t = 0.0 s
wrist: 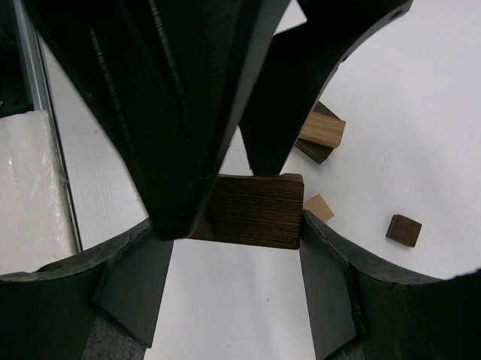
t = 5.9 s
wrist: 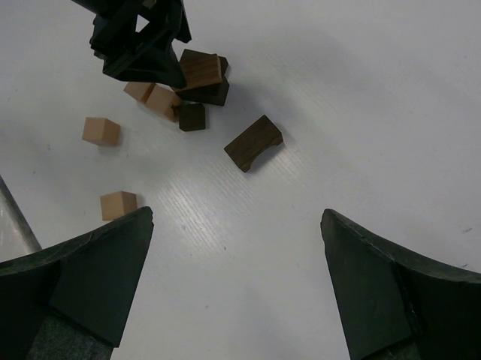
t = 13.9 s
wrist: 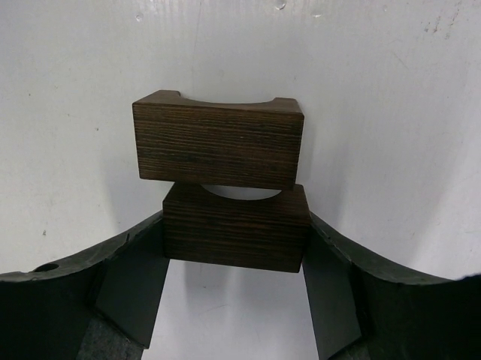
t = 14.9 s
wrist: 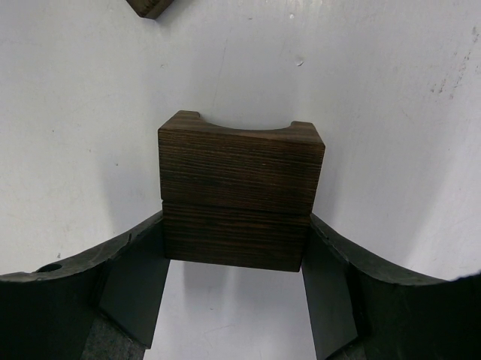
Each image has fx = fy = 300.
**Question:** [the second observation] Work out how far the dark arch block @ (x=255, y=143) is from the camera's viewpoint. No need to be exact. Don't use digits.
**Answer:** Three hundred twenty millimetres

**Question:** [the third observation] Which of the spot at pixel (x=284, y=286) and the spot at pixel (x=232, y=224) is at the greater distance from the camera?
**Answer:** The spot at pixel (x=284, y=286)

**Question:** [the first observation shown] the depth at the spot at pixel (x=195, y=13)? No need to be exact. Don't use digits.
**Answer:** Sixty-four millimetres

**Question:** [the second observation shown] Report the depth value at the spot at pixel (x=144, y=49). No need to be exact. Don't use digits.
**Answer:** Two hundred thirty-four millimetres

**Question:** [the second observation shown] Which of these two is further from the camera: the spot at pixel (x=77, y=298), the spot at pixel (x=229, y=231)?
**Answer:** The spot at pixel (x=229, y=231)

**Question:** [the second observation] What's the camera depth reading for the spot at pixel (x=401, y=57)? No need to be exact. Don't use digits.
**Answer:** Three hundred thirty-one millimetres

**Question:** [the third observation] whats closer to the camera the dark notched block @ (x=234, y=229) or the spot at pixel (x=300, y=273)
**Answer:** The dark notched block @ (x=234, y=229)

